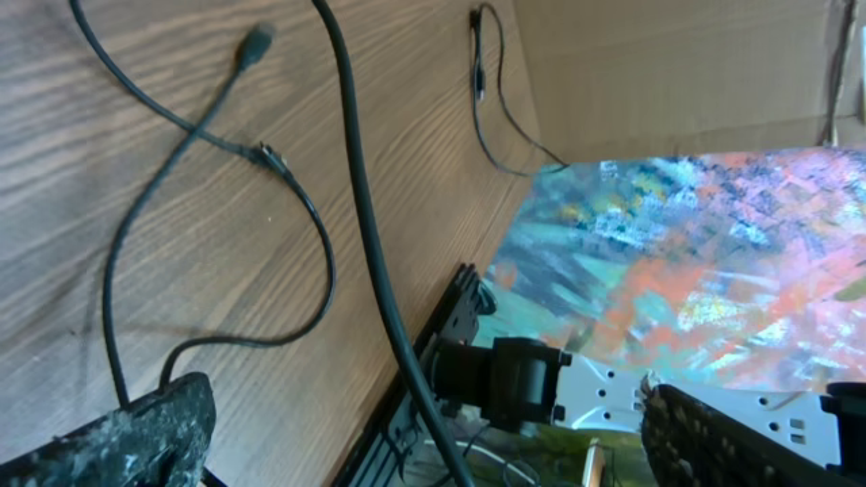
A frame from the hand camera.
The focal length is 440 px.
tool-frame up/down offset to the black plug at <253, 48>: up by 6.0cm
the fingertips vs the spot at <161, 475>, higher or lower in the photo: higher
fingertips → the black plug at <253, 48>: 31.4cm
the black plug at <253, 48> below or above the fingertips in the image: above
